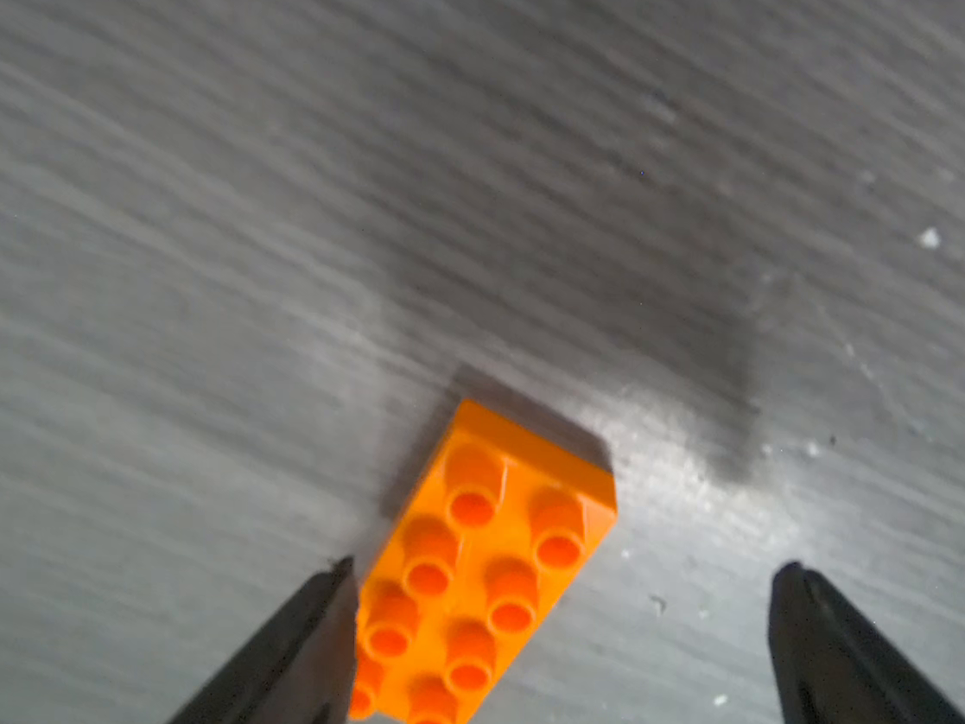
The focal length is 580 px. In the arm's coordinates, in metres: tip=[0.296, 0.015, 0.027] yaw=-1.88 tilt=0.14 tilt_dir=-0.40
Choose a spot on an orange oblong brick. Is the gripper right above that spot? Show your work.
Orange oblong brick: pixel (483, 573)
Where the gripper would land: (553, 590)
Error right in the image: about -0.012 m
Error up in the image: about 0.001 m
Image right, in the arm's axes = (cos(yaw), sin(yaw)) = (cos(-1.88), sin(-1.88)) = (-0.304, -0.953)
Image up, in the arm's axes = (-sin(yaw), cos(yaw)) = (0.953, -0.304)
Move = error right * image right + error up * image up = -0.012 * (-0.304, -0.953) + 0.001 * (0.953, -0.304) = (0.005, 0.011) m
Goal = tip + move = (0.296, 0.015) + (0.005, 0.011) = (0.301, 0.026) m
Length of the move = sqrt(0.005^2 + 0.011^2) = 0.012 m
Lined up (within 0.02 m)? 0.012 < 0.02, so yes
